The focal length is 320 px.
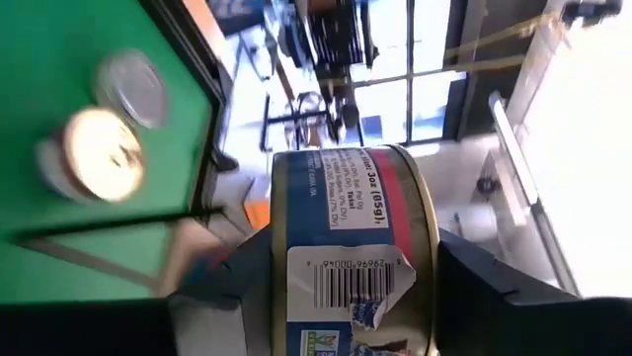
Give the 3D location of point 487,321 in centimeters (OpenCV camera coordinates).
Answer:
(3.2, 2.8, 6.2)

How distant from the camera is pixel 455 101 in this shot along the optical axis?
3.775m

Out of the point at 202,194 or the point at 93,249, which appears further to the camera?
the point at 202,194

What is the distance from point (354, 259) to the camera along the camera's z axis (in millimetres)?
80

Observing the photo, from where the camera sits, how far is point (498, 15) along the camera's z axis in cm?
290.4

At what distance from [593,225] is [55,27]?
349.2 cm

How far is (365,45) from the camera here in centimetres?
239.9

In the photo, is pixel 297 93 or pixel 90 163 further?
pixel 297 93

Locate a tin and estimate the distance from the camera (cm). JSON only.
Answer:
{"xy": [345, 246], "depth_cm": 8.2}

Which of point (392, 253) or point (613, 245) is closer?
point (392, 253)

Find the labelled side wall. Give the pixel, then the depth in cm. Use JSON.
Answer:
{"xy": [340, 214], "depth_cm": 8.7}

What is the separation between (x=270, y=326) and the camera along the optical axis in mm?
78

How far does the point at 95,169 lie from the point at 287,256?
0.273 meters

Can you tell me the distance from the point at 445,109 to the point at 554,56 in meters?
1.210

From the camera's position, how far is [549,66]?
2924 millimetres

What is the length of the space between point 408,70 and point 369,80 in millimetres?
430

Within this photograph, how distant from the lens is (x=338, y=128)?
10.554ft

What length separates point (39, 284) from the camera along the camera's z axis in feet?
0.853

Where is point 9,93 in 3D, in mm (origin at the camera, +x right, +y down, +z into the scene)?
(-253, -69, 255)
